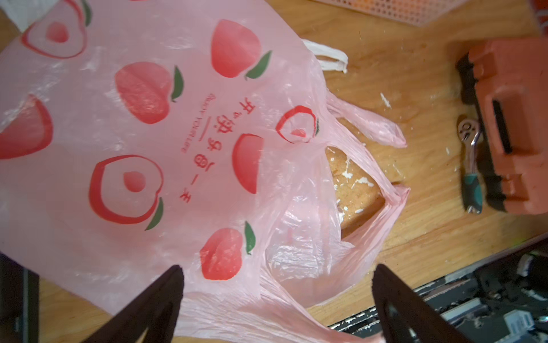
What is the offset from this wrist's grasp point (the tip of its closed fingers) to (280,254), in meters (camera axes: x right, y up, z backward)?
(0.005, -0.058, -0.156)

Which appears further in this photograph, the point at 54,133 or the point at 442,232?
the point at 442,232

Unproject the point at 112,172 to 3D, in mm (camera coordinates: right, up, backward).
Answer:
(-159, -6, -185)

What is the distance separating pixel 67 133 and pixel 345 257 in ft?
1.088

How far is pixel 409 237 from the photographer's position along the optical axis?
1.047 feet

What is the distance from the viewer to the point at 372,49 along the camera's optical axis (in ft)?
1.147

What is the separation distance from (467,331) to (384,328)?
15.50 inches

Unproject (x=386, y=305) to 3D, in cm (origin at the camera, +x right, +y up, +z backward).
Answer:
(4.7, -5.7, -8.3)

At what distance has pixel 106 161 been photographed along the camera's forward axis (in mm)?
185

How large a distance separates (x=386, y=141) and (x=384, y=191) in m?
0.077

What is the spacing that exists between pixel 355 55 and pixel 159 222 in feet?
1.258

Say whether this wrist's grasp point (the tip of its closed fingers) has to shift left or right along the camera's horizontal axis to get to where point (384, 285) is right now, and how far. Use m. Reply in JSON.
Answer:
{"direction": "right", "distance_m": 0.047}

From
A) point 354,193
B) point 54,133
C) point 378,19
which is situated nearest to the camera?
point 54,133

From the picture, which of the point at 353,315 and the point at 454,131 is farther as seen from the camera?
the point at 454,131

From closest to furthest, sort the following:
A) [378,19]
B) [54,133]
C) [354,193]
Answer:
1. [54,133]
2. [354,193]
3. [378,19]

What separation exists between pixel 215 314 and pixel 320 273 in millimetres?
134

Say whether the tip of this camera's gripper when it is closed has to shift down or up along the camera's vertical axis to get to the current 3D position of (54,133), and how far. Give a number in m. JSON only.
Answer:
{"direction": "up", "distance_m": 0.077}

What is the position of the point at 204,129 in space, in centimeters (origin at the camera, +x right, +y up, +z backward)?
(-7.7, 3.6, -20.5)

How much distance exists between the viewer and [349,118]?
0.313 meters

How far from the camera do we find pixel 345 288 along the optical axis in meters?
0.250

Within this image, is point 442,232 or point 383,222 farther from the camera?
point 442,232

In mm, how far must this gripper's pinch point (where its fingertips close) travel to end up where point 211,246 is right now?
116

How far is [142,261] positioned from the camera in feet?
0.570

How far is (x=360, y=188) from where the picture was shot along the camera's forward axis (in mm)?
321

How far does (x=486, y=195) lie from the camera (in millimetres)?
336

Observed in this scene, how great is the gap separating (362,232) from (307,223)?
94mm

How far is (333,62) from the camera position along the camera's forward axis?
1.088 feet
